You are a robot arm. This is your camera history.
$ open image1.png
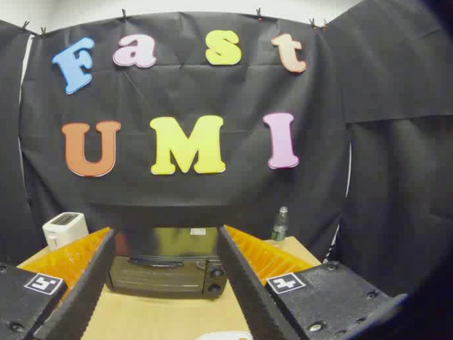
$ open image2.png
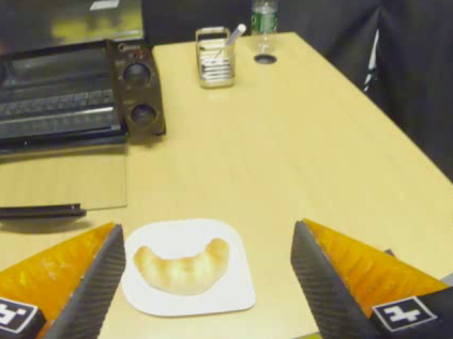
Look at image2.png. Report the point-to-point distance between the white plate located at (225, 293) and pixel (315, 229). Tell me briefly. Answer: Somewhere around 236 mm.
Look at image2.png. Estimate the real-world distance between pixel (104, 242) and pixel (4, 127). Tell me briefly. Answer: My estimate is 465 mm.
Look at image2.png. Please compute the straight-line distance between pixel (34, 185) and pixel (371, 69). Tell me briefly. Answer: My estimate is 1223 mm.
